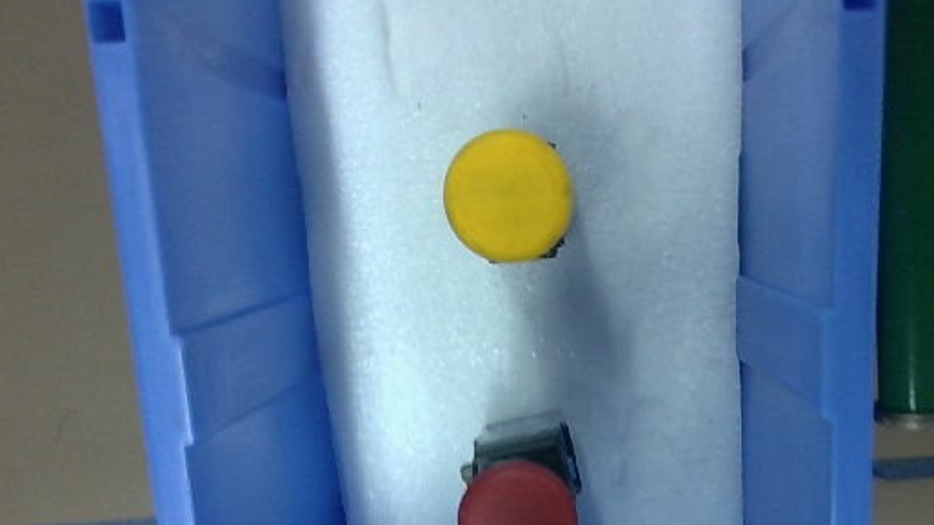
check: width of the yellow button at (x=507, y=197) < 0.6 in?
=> No
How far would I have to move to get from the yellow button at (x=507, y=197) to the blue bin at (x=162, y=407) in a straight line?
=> 4.5 in
